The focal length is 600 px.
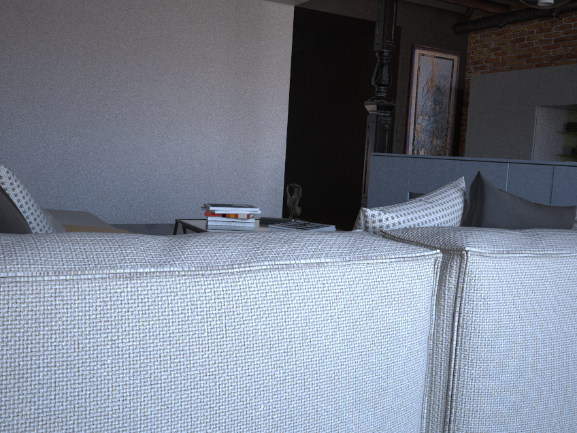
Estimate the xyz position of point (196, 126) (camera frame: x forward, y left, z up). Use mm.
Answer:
(6241, 957, 936)

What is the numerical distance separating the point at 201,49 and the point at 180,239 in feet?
18.1

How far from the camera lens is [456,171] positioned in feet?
12.9

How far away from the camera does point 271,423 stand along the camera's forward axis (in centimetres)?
91

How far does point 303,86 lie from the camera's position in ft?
31.0

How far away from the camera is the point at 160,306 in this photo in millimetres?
844

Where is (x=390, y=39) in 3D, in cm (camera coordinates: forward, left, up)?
(494, -84, 146)

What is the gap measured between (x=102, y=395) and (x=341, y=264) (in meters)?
0.42

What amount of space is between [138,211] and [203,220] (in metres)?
2.94

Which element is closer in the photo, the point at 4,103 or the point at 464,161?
the point at 464,161

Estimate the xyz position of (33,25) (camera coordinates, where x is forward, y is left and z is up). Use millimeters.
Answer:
(5392, 2298, 1721)

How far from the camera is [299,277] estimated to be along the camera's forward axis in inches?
37.8

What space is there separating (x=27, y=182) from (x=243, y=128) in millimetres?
2244

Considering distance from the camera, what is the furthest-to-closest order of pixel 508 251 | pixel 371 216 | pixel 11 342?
pixel 371 216 > pixel 508 251 > pixel 11 342

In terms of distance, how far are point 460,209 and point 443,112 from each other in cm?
647

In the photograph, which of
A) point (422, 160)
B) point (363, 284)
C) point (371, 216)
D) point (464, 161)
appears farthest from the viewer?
point (422, 160)

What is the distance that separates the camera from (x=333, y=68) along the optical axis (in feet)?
28.4

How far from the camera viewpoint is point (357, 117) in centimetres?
815

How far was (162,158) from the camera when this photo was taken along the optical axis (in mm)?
6114

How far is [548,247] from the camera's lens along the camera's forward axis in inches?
50.5

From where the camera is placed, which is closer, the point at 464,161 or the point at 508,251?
the point at 508,251

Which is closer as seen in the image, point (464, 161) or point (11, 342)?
point (11, 342)

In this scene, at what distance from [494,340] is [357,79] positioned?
733cm
